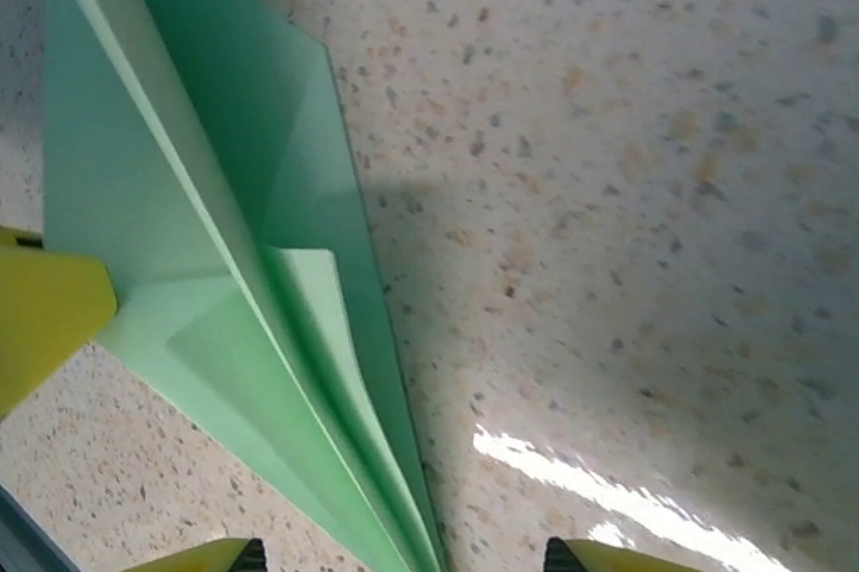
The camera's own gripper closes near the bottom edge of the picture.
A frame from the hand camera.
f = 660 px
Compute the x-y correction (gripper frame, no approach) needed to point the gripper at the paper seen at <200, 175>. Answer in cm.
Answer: left: 4.1 and up: 4.1
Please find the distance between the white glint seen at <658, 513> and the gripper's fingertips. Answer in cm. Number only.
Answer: 4.6
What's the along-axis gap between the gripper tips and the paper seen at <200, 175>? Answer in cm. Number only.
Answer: 6.3
